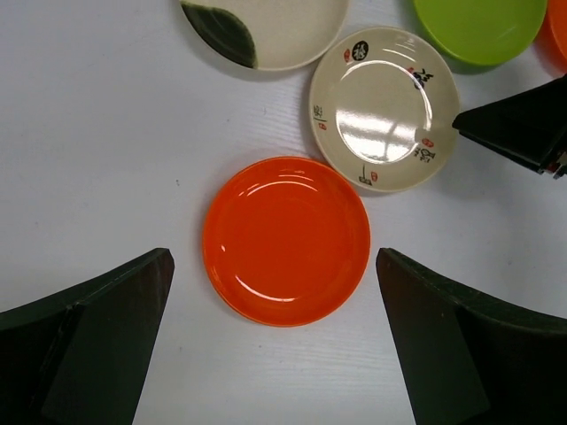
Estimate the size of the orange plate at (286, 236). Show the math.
Real size ≈ 14.8 cm
Endpoints: (286, 157), (286, 325)
Apparent size = 325 − 157 = 168 px
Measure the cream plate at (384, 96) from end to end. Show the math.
Real size ≈ 15.0 cm
Endpoints: (384, 27), (384, 190)
Apparent size = 190 − 27 = 163 px
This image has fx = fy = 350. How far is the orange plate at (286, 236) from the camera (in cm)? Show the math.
Depth = focal length × real size / apparent size = 350 × 14.8 / 168 = 30.8 cm
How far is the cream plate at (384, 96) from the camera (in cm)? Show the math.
Depth = focal length × real size / apparent size = 350 × 15.0 / 163 = 32.2 cm
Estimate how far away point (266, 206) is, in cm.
30.6
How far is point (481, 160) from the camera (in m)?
0.35
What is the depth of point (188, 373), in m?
0.30
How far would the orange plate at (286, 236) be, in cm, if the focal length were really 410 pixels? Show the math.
Depth = focal length × real size / apparent size = 410 × 14.8 / 168 = 36.1 cm
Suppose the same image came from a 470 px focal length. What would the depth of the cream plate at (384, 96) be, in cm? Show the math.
Depth = focal length × real size / apparent size = 470 × 15.0 / 163 = 43.3 cm
